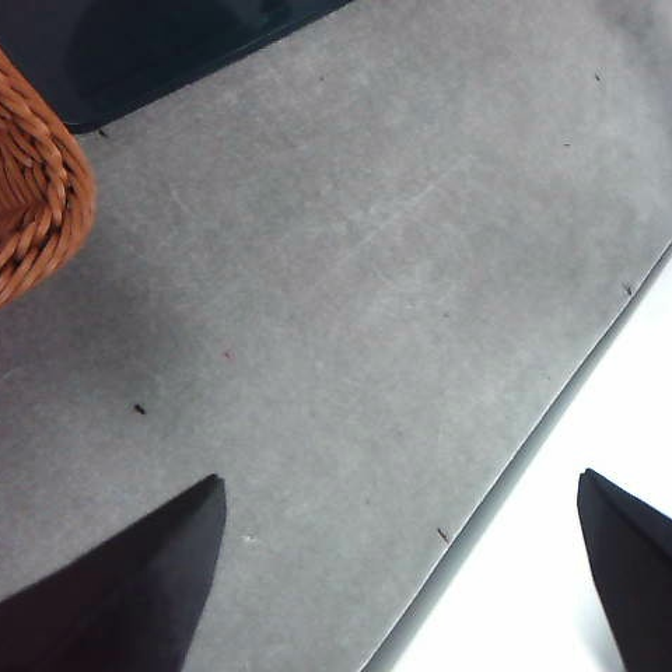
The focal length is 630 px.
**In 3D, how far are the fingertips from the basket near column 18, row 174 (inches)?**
7.1

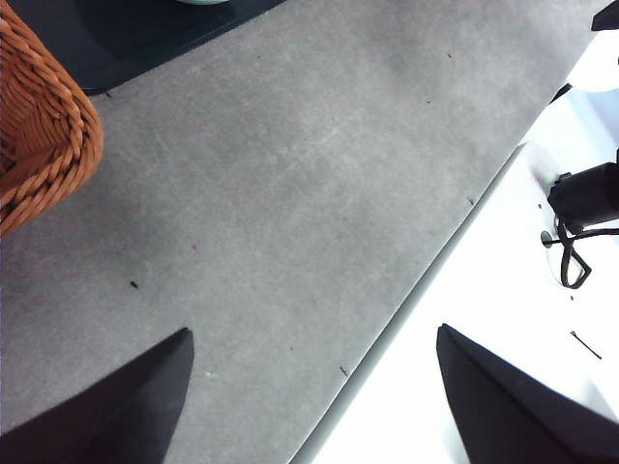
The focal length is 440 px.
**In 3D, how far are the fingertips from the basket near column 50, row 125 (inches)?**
7.1

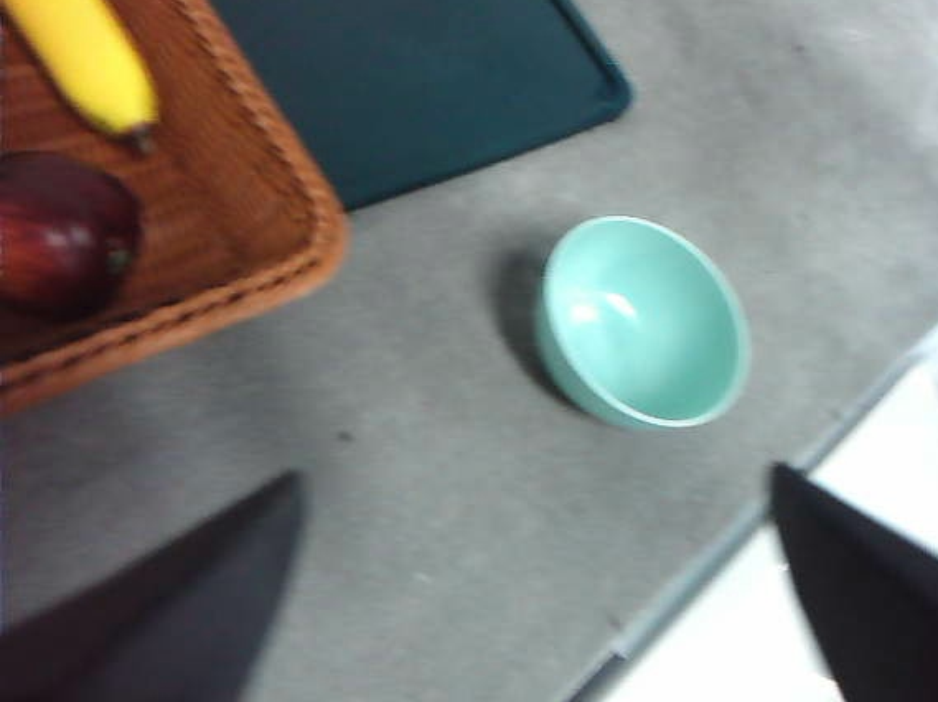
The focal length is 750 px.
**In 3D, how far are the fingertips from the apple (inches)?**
9.4

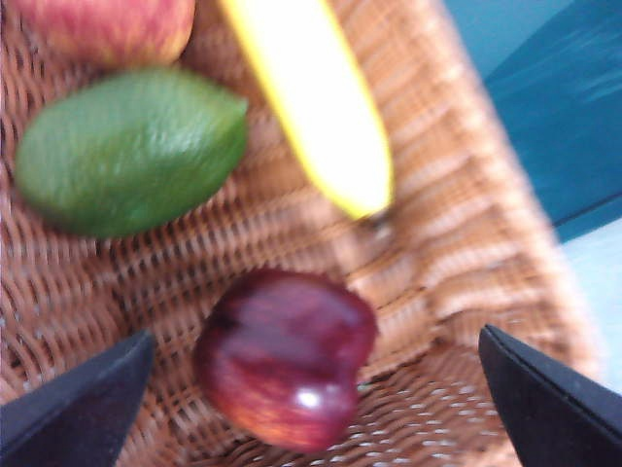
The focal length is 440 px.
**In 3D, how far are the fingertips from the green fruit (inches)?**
3.6

